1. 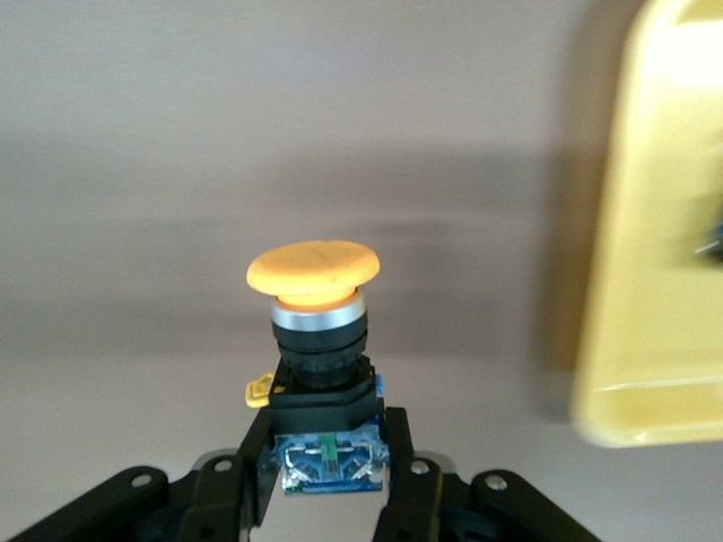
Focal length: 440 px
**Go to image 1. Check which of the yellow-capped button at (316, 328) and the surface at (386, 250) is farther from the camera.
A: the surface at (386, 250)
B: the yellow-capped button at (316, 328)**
A

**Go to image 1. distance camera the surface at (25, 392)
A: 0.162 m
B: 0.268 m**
B

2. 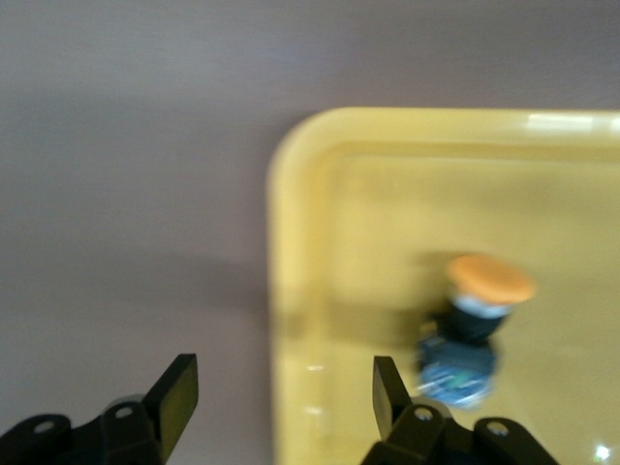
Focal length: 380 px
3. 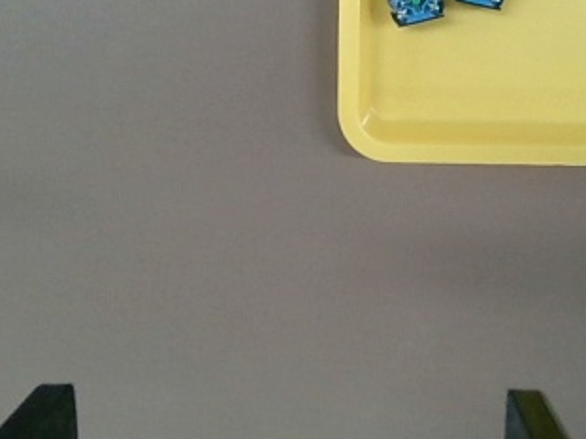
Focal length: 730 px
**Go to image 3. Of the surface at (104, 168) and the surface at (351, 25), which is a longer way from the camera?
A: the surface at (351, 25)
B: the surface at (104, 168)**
B

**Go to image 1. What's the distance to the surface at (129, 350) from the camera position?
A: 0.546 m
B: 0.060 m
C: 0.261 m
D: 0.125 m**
C

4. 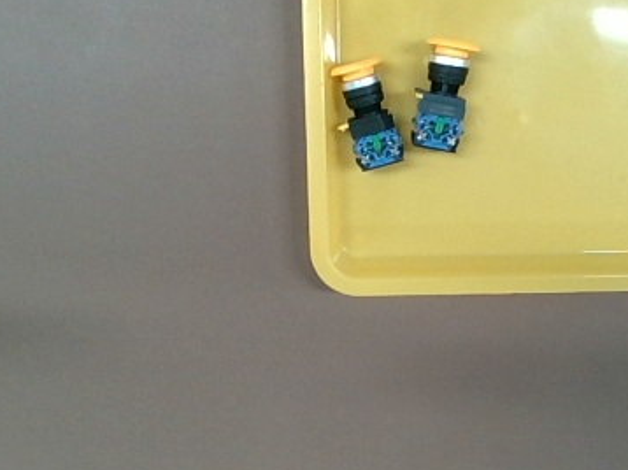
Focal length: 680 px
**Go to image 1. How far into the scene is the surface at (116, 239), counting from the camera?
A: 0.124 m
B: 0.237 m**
B

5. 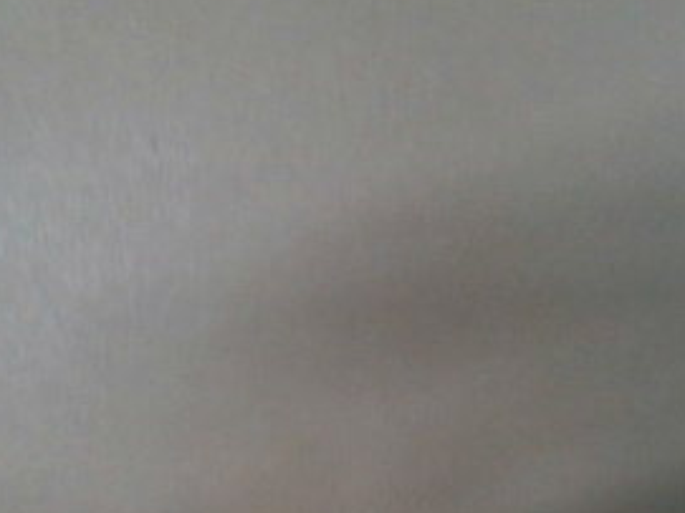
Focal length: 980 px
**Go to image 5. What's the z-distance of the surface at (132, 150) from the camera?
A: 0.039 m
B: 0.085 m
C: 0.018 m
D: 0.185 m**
D

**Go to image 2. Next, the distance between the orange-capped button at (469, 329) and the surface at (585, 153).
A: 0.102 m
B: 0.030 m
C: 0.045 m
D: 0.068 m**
A

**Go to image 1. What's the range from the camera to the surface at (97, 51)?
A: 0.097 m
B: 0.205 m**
B

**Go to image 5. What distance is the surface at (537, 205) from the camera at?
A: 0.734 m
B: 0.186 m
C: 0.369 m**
B

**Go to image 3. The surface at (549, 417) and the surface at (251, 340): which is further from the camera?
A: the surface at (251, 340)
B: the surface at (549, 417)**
A

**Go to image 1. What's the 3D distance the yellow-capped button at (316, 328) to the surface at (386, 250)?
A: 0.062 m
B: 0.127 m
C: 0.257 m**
B

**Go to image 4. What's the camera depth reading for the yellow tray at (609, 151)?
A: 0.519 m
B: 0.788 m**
A

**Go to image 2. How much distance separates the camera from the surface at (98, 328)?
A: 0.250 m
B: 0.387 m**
A

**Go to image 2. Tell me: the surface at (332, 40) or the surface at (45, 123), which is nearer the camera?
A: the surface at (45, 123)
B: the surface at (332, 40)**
B

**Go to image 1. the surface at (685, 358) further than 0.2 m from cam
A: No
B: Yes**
B

